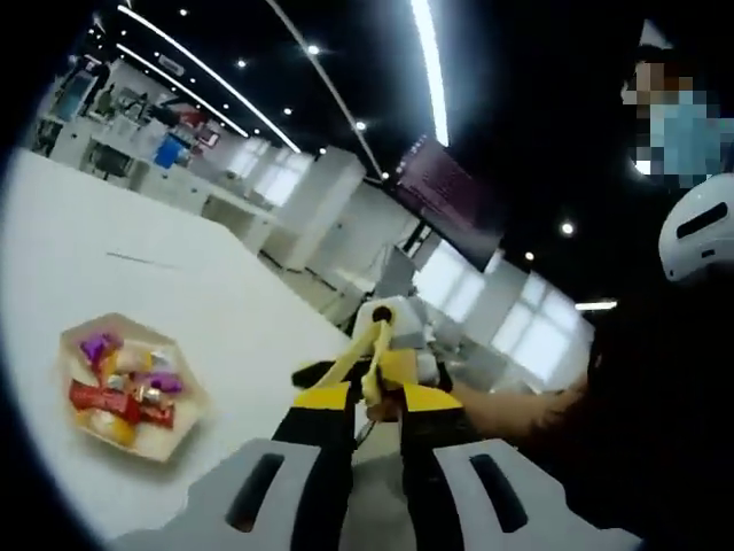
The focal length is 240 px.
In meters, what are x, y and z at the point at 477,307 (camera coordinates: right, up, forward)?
(1.927, -0.506, 4.255)

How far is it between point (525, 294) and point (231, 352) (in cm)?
483.3

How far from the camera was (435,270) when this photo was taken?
4.500 metres

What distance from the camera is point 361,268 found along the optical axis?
4740 mm

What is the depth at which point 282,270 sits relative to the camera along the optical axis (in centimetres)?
398.7

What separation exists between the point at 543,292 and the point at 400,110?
4.046 meters

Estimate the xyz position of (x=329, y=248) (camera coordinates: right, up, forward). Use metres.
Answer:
(-0.935, 0.652, 4.951)

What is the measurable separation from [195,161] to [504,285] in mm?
6002

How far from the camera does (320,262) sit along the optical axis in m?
4.947

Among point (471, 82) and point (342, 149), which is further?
point (342, 149)

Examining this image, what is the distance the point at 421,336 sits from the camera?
254 mm

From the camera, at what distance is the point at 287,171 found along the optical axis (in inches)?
177.43

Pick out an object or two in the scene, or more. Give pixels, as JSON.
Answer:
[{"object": "hexagonal tray", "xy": [182, 427]}]

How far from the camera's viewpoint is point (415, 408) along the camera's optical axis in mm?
88

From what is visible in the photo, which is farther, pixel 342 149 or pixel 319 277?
pixel 319 277

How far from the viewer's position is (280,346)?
516 mm

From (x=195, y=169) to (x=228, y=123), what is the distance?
274.4 cm

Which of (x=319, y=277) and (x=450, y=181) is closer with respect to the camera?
(x=450, y=181)
